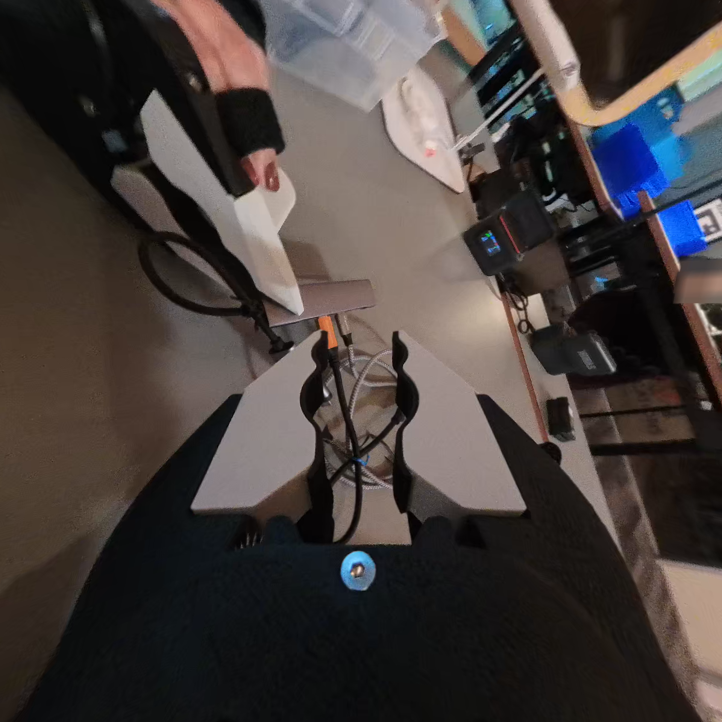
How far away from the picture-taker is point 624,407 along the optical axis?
3111 mm

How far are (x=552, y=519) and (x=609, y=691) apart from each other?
26 mm

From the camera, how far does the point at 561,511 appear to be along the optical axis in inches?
2.46

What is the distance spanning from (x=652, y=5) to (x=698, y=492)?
3993 millimetres

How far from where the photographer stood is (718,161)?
99.59 inches

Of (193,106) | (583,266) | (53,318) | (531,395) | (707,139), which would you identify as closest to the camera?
(193,106)

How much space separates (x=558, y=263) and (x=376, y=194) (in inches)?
14.29

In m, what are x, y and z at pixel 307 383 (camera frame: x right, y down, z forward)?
(-0.017, 0.007, 0.100)

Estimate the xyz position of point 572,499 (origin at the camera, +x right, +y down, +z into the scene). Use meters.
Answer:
(0.045, 0.030, 0.065)

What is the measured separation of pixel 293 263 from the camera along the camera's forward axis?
237 millimetres

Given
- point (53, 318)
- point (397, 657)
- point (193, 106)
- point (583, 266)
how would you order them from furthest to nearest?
point (583, 266) > point (53, 318) > point (193, 106) > point (397, 657)

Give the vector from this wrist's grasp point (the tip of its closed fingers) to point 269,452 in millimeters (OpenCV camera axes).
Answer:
(-23, 36, -78)

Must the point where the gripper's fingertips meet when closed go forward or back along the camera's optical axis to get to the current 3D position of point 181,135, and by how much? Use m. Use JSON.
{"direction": "back", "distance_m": 0.039}

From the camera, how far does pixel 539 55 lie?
1.128ft

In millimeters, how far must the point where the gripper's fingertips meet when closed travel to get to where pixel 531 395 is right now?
388

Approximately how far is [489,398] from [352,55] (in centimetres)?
37.1

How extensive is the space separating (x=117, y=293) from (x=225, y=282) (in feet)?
0.20

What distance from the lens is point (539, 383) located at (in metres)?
0.47

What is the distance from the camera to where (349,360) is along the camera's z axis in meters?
0.23

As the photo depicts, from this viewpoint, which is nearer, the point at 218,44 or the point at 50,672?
the point at 50,672

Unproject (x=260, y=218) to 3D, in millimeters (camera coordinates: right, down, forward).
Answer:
(-45, -64, 136)

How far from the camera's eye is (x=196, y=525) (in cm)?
6.1

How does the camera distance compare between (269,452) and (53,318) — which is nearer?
(269,452)

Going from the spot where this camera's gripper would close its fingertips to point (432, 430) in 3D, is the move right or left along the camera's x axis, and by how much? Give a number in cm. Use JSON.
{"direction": "right", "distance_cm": 1.9}

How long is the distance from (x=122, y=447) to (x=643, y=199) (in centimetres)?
182.9

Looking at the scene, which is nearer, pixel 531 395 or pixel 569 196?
pixel 531 395

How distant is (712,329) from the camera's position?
3.871 ft
